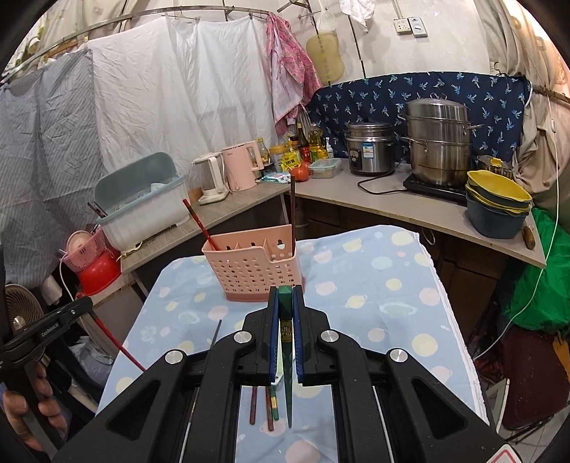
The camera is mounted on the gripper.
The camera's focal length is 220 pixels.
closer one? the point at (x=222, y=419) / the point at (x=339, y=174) Of the point at (x=339, y=174) and the point at (x=222, y=419), the one nearer the lens is the point at (x=222, y=419).
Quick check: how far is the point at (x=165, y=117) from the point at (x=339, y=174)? The estimated distance from the point at (x=339, y=174) to the point at (x=165, y=117) is 949 millimeters.
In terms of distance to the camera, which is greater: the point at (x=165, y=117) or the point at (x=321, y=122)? Depth comparison of the point at (x=165, y=117) and the point at (x=321, y=122): the farther is the point at (x=321, y=122).
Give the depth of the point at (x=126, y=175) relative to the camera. Looking through the camera, the point at (x=126, y=175) is about 760 millimeters away.
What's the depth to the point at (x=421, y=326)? Seen from the camera, the point at (x=421, y=326) lies at a depth of 315 millimeters.
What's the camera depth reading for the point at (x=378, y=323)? The point at (x=378, y=323) lies at roughly 350 millimeters from the camera.
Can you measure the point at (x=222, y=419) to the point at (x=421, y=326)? The estimated distance from the point at (x=421, y=326) to the point at (x=222, y=419) is 398 millimeters.
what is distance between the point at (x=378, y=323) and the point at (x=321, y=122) The distance from the point at (x=378, y=323) to the point at (x=321, y=122) is 1428 millimeters.
